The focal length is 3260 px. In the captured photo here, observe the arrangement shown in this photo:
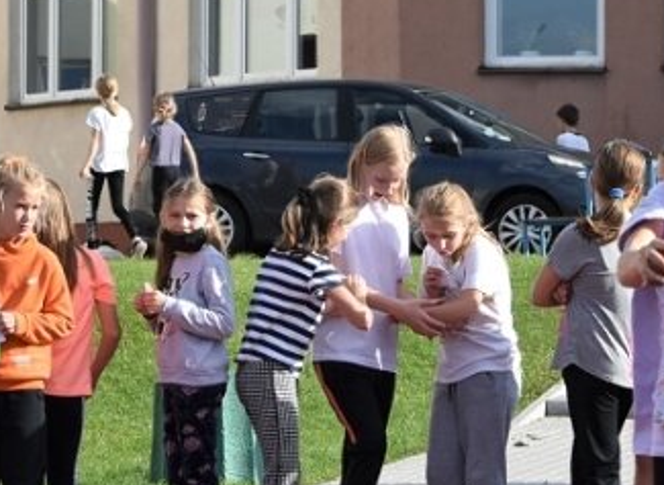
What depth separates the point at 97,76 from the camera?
39037 millimetres

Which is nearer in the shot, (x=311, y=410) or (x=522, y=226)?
(x=311, y=410)

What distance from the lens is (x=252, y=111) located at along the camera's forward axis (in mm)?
30657

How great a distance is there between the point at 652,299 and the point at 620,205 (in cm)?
400

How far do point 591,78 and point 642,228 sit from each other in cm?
2584

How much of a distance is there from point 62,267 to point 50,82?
28.0m

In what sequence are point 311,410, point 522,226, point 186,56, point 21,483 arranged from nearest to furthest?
point 21,483
point 311,410
point 522,226
point 186,56

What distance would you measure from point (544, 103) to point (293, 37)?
3.74m

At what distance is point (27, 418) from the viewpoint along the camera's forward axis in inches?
482

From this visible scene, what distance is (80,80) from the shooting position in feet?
131

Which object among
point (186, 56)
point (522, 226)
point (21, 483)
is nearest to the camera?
point (21, 483)

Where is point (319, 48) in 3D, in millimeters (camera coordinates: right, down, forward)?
(-134, -2119, 35600)

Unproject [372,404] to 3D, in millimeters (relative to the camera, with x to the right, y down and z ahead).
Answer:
(158, 624, 12580)

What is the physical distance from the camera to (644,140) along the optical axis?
3350 centimetres

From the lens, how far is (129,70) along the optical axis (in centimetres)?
3835

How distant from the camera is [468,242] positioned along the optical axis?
41.6 feet

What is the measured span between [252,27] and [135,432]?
1521 centimetres

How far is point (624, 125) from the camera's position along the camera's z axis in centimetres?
3356

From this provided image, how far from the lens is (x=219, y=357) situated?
503 inches

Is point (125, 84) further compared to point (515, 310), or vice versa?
point (125, 84)

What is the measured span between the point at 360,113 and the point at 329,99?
16.6 inches

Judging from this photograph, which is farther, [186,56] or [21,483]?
[186,56]

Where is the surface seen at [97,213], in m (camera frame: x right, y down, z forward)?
(-2.57, -0.31, 35.67)
